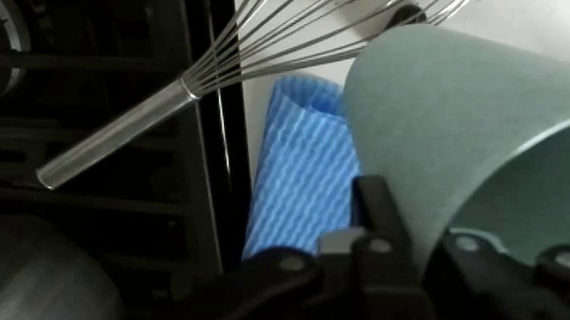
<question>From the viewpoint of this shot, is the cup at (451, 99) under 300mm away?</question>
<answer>Yes</answer>
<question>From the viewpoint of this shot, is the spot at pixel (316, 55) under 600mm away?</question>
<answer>Yes</answer>
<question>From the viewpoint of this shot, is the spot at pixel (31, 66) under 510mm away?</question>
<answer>Yes</answer>
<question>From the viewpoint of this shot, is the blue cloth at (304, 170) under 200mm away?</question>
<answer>No</answer>
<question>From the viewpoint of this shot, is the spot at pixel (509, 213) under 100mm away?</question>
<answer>No</answer>
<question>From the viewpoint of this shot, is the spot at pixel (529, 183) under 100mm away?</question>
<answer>No</answer>
